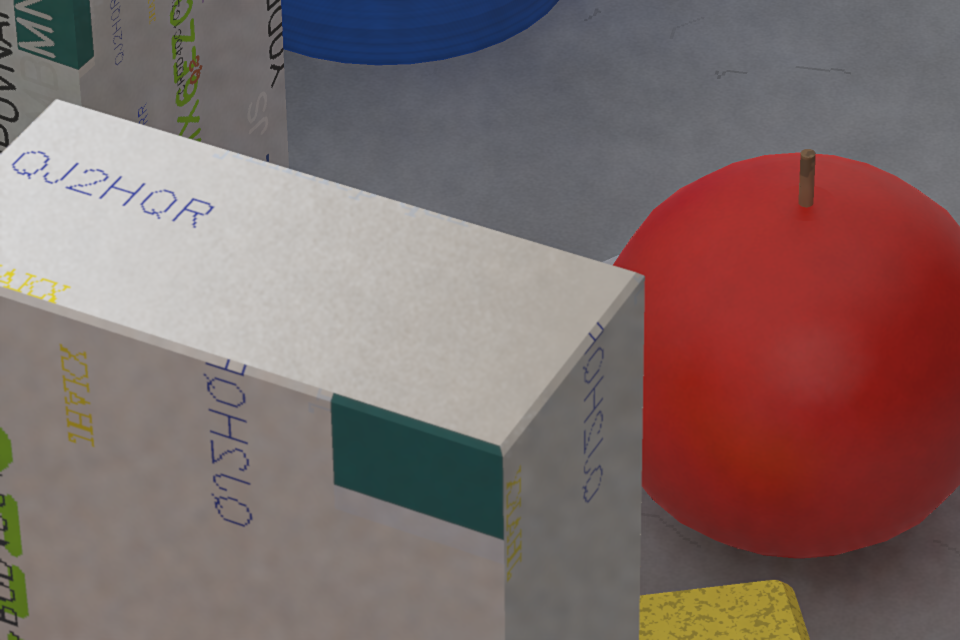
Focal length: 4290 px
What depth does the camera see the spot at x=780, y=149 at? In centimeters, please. The distance from the camera to the spot at x=780, y=149 is 83.4 cm.
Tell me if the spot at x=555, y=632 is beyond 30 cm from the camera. yep
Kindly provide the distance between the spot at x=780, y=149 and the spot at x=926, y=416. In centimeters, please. Straight-line distance, the spot at x=780, y=149 to the spot at x=926, y=416: 13.9 cm.
